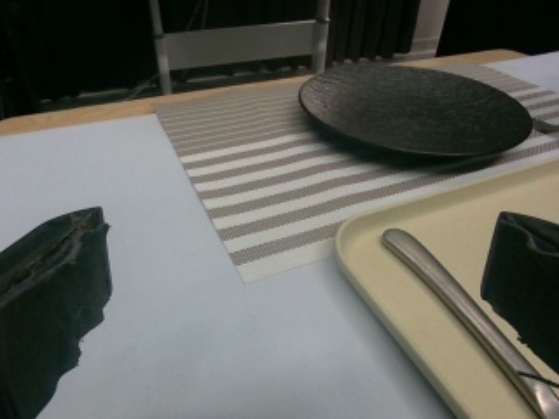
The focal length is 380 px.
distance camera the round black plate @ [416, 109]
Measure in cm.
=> 38.9 cm
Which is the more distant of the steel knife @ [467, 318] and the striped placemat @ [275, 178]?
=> The striped placemat
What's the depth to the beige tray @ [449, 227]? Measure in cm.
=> 25.0 cm
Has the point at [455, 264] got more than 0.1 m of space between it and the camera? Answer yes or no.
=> Yes
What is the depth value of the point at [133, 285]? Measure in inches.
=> 8.1 in
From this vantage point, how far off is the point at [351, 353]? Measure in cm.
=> 18.0 cm
